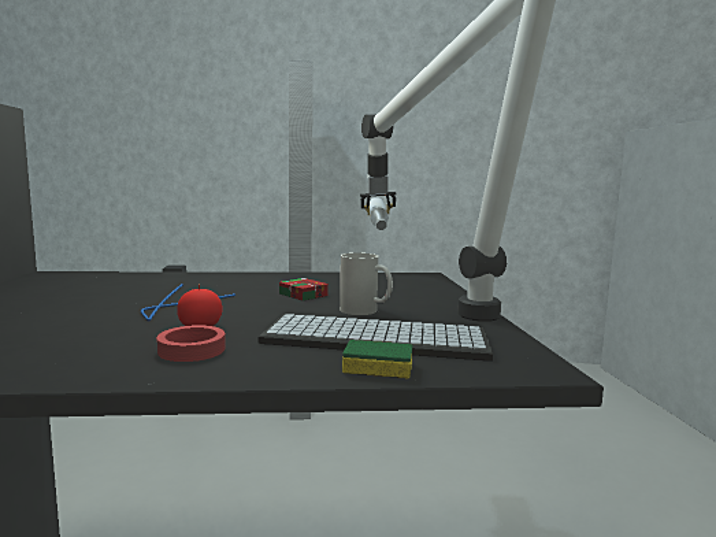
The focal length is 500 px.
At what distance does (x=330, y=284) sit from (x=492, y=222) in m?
0.472

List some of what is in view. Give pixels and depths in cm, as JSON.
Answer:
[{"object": "sponge", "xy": [377, 359], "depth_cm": 66.7}, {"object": "mug", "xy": [362, 284], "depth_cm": 95.8}, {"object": "box", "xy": [303, 289], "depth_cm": 106.4}, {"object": "keyboard", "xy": [344, 330], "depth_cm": 81.3}]

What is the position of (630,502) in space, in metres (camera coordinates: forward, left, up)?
(1.779, -0.948, -0.814)

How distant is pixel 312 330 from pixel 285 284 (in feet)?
1.042

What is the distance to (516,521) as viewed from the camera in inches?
65.30

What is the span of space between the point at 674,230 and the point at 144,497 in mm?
2558

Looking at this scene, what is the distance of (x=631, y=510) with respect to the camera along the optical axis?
173.5cm

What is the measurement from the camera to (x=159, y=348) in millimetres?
718

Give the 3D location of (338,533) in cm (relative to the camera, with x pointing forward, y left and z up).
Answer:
(157.1, 6.1, -82.9)

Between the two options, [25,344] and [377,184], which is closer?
[25,344]

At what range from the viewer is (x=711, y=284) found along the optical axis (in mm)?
2225

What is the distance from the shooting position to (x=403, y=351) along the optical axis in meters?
0.687

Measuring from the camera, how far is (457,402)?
25.42 inches

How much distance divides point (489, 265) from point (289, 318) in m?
0.381

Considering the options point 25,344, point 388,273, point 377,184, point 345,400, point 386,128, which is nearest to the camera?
point 345,400

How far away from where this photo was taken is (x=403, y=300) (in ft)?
3.587

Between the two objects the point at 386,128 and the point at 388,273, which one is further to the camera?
the point at 386,128

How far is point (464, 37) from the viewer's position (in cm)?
92.5
